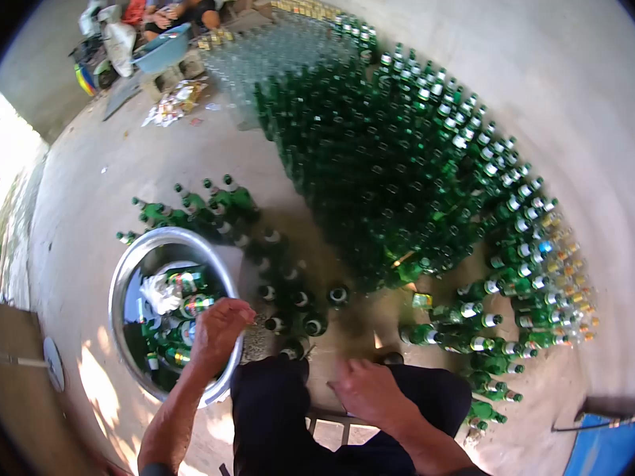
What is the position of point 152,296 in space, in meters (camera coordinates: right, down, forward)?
(-0.450, 0.157, 0.538)

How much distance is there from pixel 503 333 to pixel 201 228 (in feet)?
3.774

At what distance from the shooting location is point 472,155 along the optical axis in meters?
0.751

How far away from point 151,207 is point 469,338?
1.136 meters

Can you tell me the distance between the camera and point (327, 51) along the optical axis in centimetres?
92.2

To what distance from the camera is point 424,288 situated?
798mm

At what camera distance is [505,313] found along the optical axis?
725 millimetres

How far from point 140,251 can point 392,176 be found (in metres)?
0.794

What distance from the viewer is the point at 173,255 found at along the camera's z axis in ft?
2.133

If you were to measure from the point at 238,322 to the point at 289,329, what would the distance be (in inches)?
16.16

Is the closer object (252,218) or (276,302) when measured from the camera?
(276,302)

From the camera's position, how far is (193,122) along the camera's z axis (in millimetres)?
1079

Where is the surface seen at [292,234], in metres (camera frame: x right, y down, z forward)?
(-0.087, -0.013, 0.856)

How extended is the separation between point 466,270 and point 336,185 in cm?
60.1

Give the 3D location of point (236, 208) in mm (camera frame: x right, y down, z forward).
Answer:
(-266, -97, 763)

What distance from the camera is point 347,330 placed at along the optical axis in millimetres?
763

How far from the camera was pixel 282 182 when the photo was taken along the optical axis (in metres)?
0.974

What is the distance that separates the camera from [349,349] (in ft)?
2.416

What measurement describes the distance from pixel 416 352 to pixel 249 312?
0.615m
